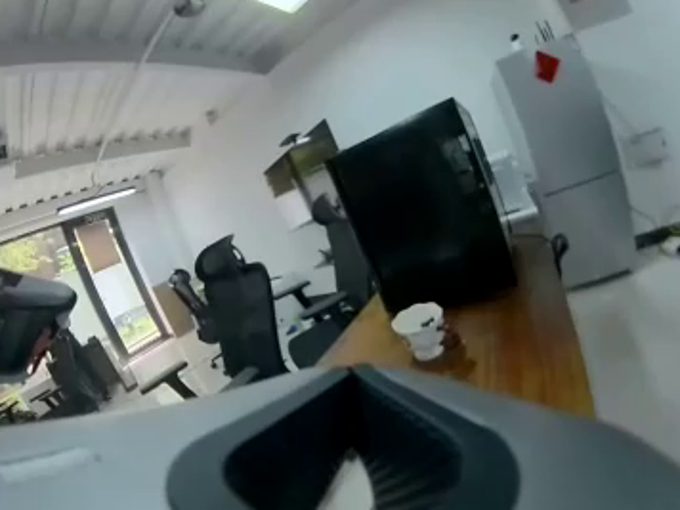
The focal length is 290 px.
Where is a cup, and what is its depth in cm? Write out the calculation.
Position in the image: (423, 323)
Edge pixels: (418, 304), (418, 360)
Span in pixels = 360 - 304 = 56 px
Physical span ≈ 11.5 cm
Distance from the camera = focal length * physical span / span in pixels = 290 * 11.5 / 56 = 59.6 cm
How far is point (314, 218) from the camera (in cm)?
167.4
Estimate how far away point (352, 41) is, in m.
2.314
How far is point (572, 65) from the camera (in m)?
1.204
